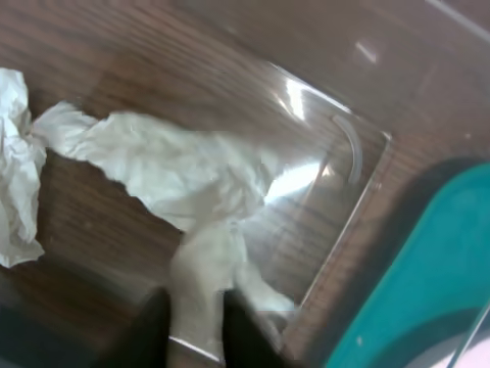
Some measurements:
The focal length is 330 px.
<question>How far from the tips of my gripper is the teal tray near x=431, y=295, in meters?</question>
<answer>0.169 meters.</answer>
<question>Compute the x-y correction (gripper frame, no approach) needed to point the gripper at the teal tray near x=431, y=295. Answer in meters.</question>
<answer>Right 0.136 meters, down 0.068 meters.</answer>
